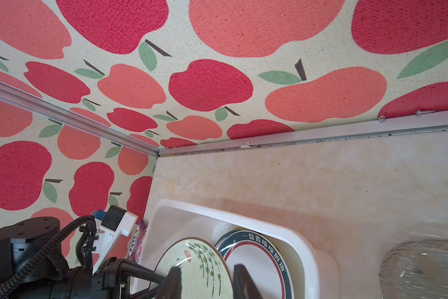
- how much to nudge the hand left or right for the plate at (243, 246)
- 7.7 cm to the right
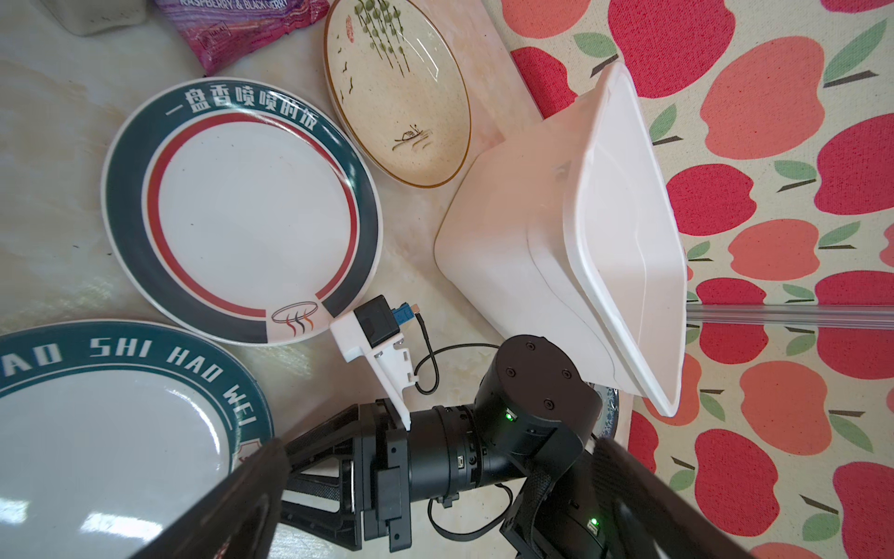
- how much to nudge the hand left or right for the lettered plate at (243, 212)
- 14.4 cm to the left
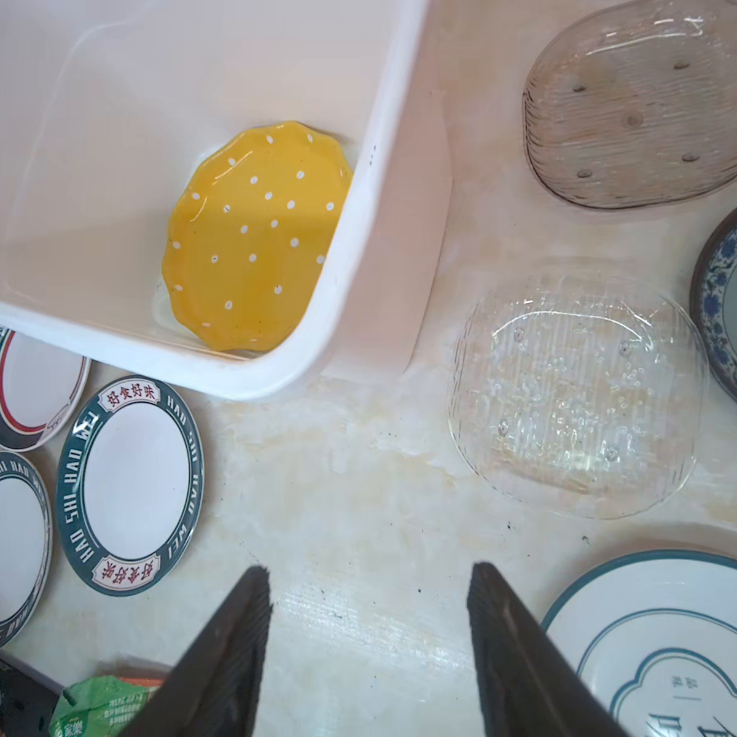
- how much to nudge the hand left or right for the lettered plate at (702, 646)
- 18.6 cm to the right
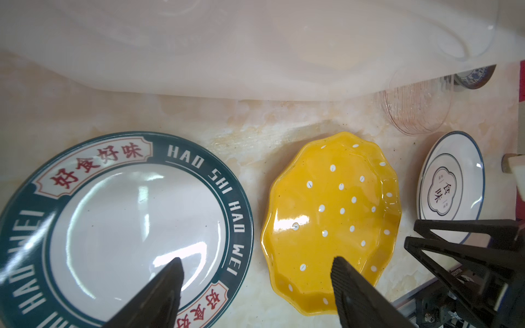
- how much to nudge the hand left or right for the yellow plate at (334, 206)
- 9.4 cm to the right
